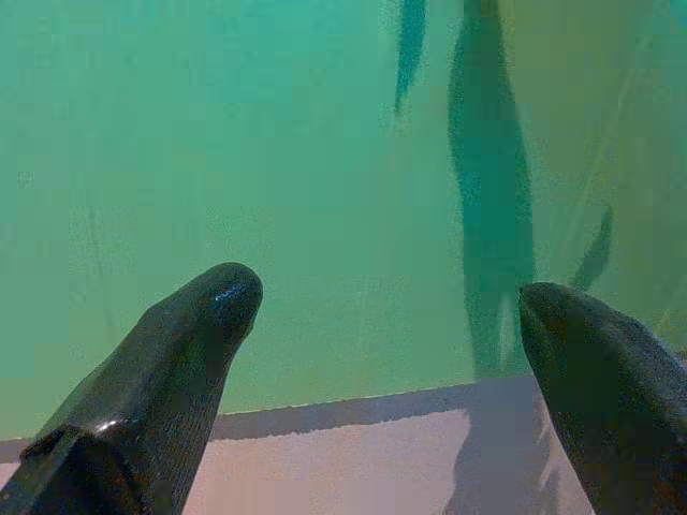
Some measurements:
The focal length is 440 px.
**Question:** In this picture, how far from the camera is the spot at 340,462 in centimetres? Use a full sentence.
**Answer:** Along the camera's viewing axis, the spot at 340,462 is 27.7 centimetres out.

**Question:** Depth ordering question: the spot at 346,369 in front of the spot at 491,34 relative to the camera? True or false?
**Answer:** False.

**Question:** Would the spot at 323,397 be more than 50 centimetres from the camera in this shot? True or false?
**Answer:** False.

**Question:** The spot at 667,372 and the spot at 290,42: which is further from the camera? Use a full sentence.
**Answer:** Between the spot at 667,372 and the spot at 290,42, the object deeper in the scene is the spot at 290,42.

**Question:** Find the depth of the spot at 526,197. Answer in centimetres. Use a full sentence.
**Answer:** Relative to the camera, the spot at 526,197 sits at a depth of 19.9 centimetres.

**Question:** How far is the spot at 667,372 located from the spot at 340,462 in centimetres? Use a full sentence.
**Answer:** The spot at 667,372 and the spot at 340,462 are 24.6 centimetres apart.

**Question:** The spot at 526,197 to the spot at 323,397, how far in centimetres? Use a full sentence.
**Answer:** The vector from the spot at 526,197 to the spot at 323,397 has a length of 14.8 centimetres.

